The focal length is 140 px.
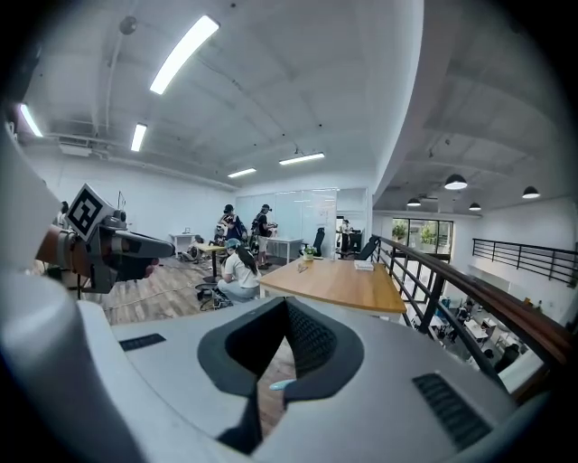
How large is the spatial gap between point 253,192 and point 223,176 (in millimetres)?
1442

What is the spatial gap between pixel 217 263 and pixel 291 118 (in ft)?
14.658

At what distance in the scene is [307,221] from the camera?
445.8cm

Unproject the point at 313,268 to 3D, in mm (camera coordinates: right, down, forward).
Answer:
(264, 389, 1353)

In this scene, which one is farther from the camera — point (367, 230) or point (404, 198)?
point (404, 198)

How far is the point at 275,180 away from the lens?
508.9cm

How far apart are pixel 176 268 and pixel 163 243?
402.7 cm

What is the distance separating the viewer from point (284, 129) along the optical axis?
3.215 meters

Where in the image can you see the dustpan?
(281, 386)

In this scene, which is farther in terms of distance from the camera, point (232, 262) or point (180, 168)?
point (180, 168)

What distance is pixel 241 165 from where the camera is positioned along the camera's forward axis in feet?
17.276

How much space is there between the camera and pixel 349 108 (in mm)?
2241

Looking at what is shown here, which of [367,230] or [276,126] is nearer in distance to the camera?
[276,126]

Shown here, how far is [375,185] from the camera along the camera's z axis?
3.193 metres

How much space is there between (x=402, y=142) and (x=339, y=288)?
166.9 centimetres

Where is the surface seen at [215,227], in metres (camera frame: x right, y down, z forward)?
(-3.124, -0.111, 5.490)

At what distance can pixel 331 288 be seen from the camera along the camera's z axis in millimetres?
891

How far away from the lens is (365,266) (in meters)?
1.253
